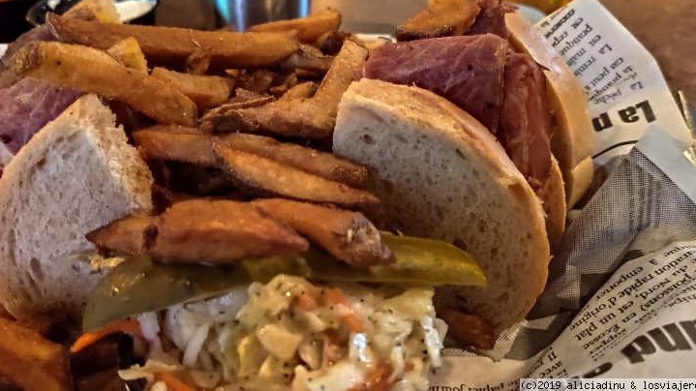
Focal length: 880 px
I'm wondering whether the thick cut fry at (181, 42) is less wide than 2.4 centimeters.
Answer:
Yes.
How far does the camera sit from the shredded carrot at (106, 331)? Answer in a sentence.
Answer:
Looking through the camera, the shredded carrot at (106, 331) is about 26.2 centimeters away.
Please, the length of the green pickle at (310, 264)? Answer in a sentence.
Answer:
The physical length of the green pickle at (310, 264) comes to roughly 10.7 centimeters.
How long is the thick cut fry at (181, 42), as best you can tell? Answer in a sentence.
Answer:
Tip to tip, the thick cut fry at (181, 42) measures about 8.7 centimeters.
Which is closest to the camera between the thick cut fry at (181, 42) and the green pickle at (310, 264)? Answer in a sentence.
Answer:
For the thick cut fry at (181, 42) versus the green pickle at (310, 264), closer to the camera is the green pickle.
